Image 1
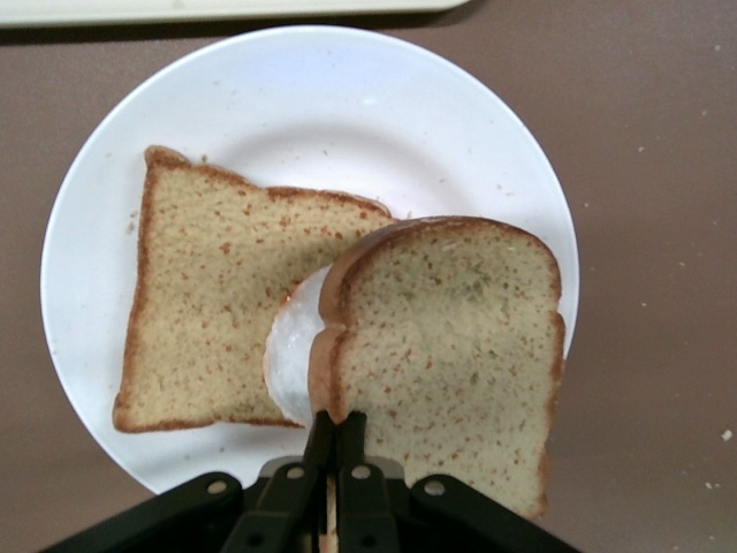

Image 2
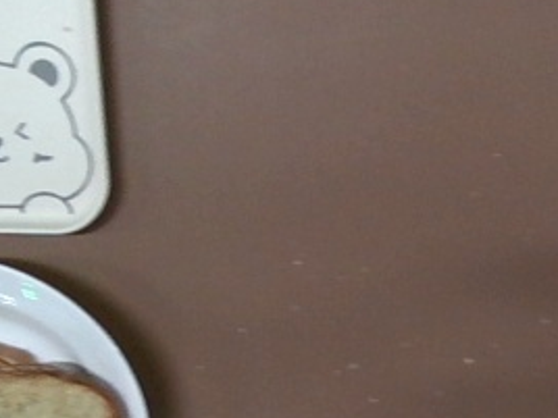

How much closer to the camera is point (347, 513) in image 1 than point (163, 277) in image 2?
43.6 centimeters

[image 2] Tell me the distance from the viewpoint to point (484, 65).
47.7 centimeters

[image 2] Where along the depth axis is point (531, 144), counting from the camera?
47.8 centimeters

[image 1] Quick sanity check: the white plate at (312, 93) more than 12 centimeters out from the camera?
yes

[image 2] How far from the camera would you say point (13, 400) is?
50.7 centimeters

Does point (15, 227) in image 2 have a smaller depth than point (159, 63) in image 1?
no

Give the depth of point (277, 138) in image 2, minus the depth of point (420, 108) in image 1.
32.1 centimeters

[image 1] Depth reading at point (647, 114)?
22.2 centimeters

